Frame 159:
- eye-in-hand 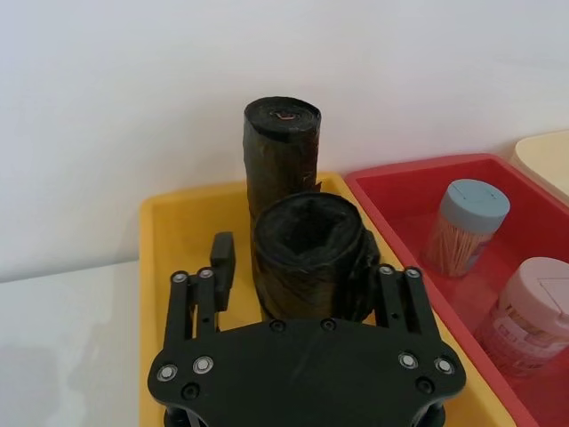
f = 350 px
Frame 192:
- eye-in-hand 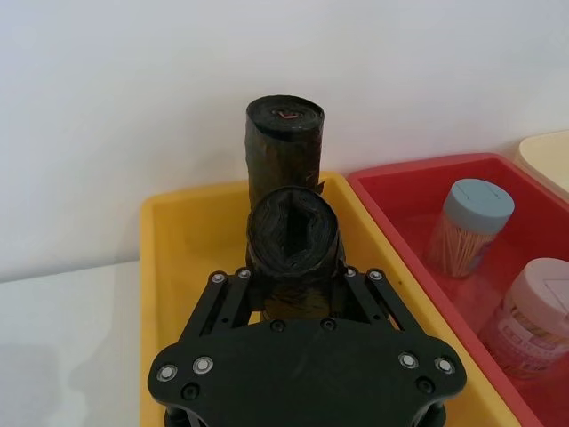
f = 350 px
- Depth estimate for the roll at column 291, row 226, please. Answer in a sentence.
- The camera sees the roll at column 291, row 226 at a depth of 16.2 cm.
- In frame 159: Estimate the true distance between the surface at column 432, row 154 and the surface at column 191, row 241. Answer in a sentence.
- distance from the surface at column 432, row 154 to the surface at column 191, row 241 is roughly 27.7 cm
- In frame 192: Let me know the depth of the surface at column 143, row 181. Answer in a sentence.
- The depth of the surface at column 143, row 181 is 31.2 cm.
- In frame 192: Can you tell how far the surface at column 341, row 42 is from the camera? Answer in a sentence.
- The surface at column 341, row 42 is at a depth of 27.9 cm.
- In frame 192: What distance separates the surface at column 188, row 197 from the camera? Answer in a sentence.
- Relative to the camera, the surface at column 188, row 197 sits at a depth of 31.9 cm.
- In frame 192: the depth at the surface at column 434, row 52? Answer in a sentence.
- Seen from the camera, the surface at column 434, row 52 lies at a depth of 30.6 cm.
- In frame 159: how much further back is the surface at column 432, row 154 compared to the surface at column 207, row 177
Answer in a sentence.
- With the surface at column 207, row 177 set to zero depth, the surface at column 432, row 154 sits at 5.9 cm.
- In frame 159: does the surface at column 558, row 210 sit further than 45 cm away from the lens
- No
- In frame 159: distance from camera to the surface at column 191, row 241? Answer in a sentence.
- The surface at column 191, row 241 sits 34.4 cm from the camera.
